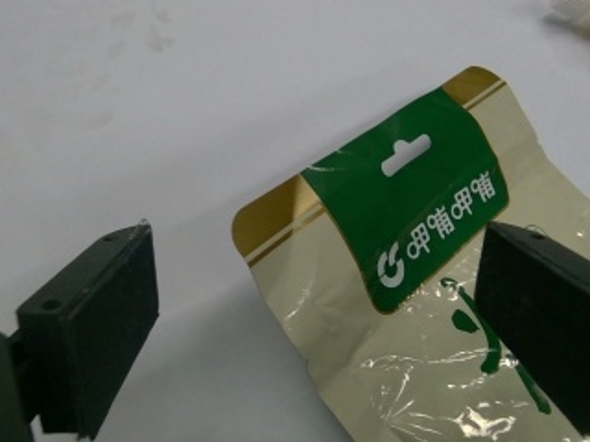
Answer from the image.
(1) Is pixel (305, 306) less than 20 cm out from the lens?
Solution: Yes.
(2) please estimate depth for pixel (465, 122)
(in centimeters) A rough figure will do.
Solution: 14 cm.
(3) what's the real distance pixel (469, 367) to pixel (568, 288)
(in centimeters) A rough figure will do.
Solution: 6 cm.
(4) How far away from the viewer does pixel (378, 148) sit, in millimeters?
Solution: 121 mm.
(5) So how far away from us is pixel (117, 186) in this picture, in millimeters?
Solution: 149 mm.
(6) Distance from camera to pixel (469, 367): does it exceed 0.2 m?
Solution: No.
